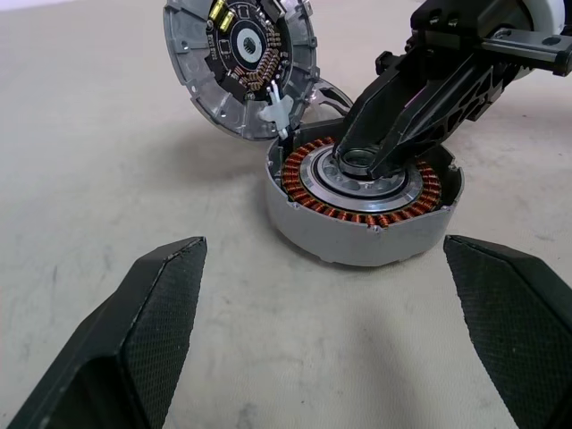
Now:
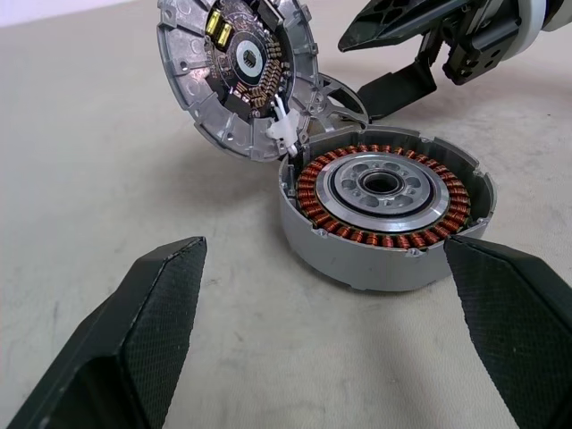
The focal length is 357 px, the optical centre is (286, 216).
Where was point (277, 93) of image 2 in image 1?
[274, 79]
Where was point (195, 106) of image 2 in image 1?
[192, 82]
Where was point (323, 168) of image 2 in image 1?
[309, 153]
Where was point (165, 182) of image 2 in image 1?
[161, 162]
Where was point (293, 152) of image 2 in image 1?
[284, 135]
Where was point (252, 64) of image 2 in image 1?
[251, 51]
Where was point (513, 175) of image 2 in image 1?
[486, 168]
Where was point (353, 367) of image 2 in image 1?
[330, 328]
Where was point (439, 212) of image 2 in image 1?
[411, 196]
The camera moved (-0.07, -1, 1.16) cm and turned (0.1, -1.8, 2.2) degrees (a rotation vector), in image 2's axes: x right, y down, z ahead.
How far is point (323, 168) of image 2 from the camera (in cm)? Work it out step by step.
In image 1: (309, 153)
Lens distortion: small
Without the rotation = (309, 153) rotated by (-0.1, 1.8, -2.2) degrees = (318, 152)
Shift in y = 152 - 168 = -16 px
Pixels from centre = 152 - 216 = -64 px
Depth = (focal length · move down - pixels from centre · move ahead) / shift = (357 · (-1) - (-64) · 1.16) / (-16) = (-357 - (-74.24)) / (-16) = -282.76 / (-16) = 17.7 cm
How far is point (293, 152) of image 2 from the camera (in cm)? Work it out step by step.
In image 1: (284, 135)
Lens distortion: small
Without the rotation = (284, 135) rotated by (-0.1, 1.8, -2.2) degrees = (292, 136)
Shift in y = 136 - 152 = -16 px
Pixels from centre = 136 - 216 = -80 px
Depth = (focal length · move down - pixels from centre · move ahead) / shift = (357 · (-1) - (-80) · 1.16) / (-16) = (-357 - (-92.8)) / (-16) = -264.2 / (-16) = 16.5 cm
